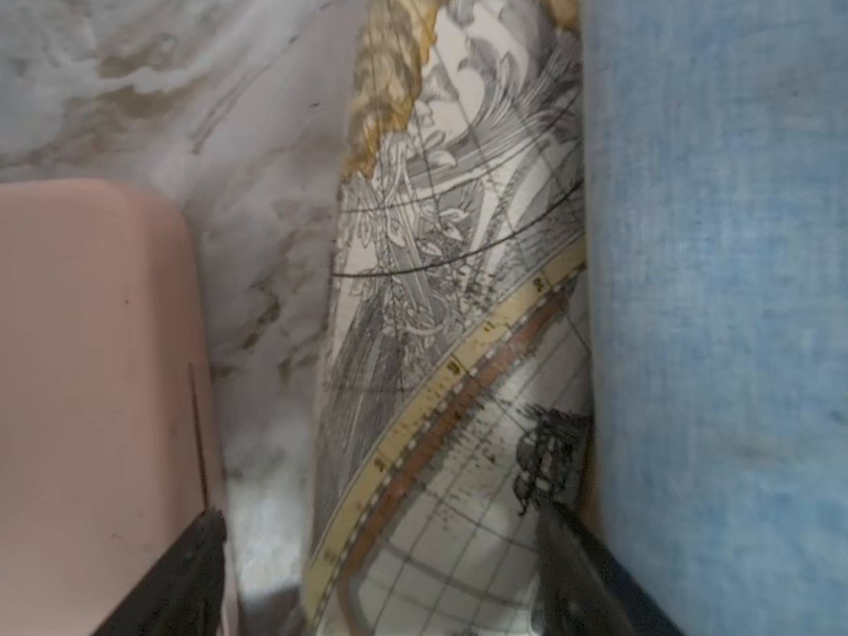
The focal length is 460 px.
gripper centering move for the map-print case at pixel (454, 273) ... right by 15 mm, up by 48 mm
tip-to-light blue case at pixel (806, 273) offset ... right by 58 mm, up by 60 mm, back by 7 mm
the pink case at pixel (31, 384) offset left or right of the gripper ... left by 77 mm
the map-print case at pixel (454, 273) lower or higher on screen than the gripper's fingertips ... higher
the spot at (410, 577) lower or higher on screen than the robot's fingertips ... lower
